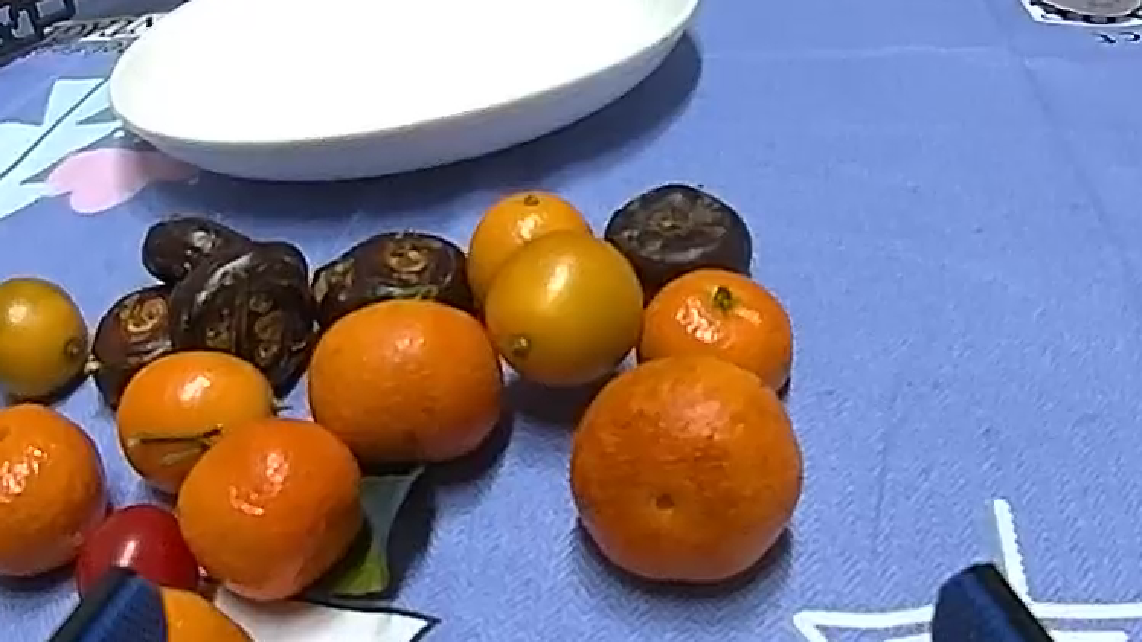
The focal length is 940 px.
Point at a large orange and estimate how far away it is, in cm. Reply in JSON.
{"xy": [685, 461], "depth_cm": 16.9}
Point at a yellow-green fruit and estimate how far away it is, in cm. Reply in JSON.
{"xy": [32, 336], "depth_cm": 24.5}
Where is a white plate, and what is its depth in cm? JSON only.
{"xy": [449, 40], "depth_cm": 41.8}
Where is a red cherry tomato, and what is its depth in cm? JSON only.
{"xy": [144, 536], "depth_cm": 18.3}
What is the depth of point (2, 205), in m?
0.36
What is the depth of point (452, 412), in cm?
20.3
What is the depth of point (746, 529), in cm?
17.0
